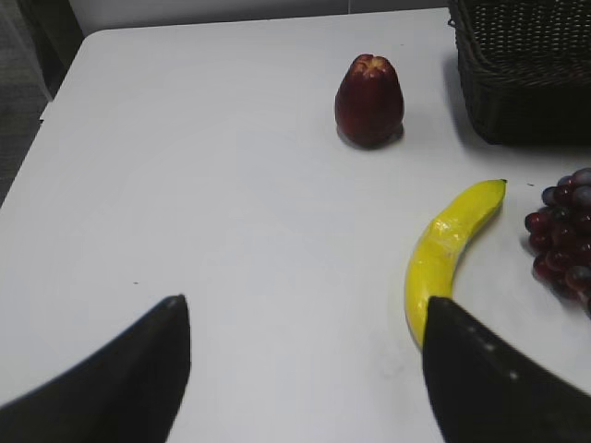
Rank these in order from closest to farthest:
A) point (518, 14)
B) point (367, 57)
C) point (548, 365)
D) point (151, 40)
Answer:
point (548, 365) < point (367, 57) < point (518, 14) < point (151, 40)

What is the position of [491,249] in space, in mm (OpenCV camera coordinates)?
(164, 36, 383)

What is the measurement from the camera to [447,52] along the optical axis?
1.875 feet

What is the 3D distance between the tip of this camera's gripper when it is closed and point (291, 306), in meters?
0.24

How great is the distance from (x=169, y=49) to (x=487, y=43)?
1.308 feet

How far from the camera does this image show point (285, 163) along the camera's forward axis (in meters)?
0.46

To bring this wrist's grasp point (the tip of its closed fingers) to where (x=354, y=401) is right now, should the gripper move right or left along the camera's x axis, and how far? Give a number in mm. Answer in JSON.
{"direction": "right", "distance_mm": 38}

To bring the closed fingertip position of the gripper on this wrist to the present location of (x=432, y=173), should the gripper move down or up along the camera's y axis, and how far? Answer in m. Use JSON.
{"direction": "up", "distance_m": 0.064}

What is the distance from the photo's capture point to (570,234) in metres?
0.34

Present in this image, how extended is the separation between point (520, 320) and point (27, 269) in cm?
40.5

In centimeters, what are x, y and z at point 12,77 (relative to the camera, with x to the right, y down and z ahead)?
(-103.2, -47.2, 167.1)

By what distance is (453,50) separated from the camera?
1.882ft

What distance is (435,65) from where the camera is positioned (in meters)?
0.56

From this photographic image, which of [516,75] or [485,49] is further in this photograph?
[485,49]

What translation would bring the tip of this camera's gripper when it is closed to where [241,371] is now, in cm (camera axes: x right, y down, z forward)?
(-4.1, 8.7, 20.8)

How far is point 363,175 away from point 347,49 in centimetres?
22.5

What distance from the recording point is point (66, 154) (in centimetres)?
48.9

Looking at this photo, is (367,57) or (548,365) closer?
(548,365)

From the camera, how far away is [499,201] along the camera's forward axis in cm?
38.6

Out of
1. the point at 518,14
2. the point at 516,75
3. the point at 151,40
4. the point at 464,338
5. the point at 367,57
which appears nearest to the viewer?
the point at 464,338

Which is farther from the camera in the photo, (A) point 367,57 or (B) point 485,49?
(B) point 485,49

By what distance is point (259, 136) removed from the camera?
0.49 metres

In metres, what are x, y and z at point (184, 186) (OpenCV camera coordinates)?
(-0.110, -0.019, 0.449)

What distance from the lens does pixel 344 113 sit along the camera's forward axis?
0.45m

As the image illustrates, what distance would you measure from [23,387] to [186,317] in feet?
0.96

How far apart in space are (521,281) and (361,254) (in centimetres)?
12.6

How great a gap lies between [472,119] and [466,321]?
1.358ft
